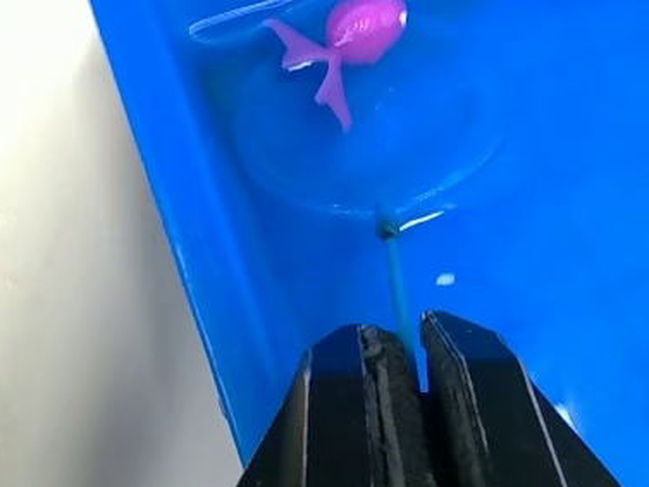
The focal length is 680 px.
**Guess how far the spot at <625, 412> is from the lens. Report lengths in inches. Leave out the unit.**
6.2

**Between the spot at <589, 475> and the pink fish near <358, 30>, what's the distance? Report lengths in inches. Leave out the unit.**
5.5

**Which is farther away in this picture, the pink fish near <358, 30> or the spot at <360, 429>?**
pink fish near <358, 30>

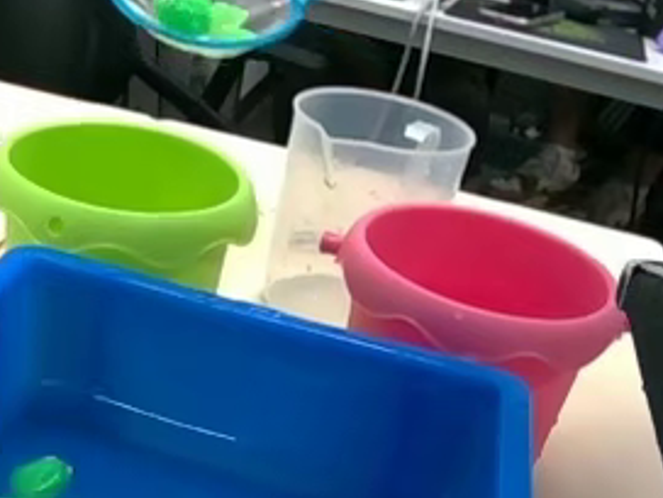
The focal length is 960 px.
**Guess how far the spot at <503, 235> is from the lens. Report lengths in inches. Leave out the unit.**
16.9

**Between the spot at <503, 235> and the spot at <13, 269>, what's the distance? Report lengths in inches. Leave out the unit.**
8.5

**Which is farther away in this picture, the spot at <396, 6> or the spot at <400, 323>?**
spot at <396, 6>

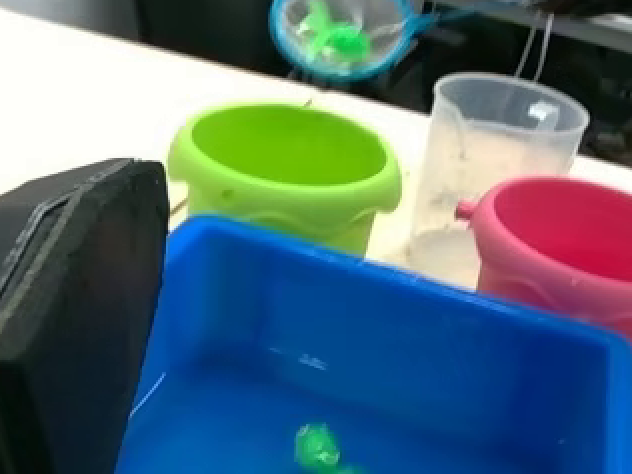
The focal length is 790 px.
**Guess how far the spot at <347, 163> is from the lens. Report lengths in inches. Leave out the unit.**
16.4

**Between the spot at <347, 163> and the spot at <149, 237>, what's the distance? Report lengths in inches. Leave out the unit.**
12.9

**Which is farther away in this picture, the spot at <35, 251> or the spot at <149, 237>?**
spot at <149, 237>

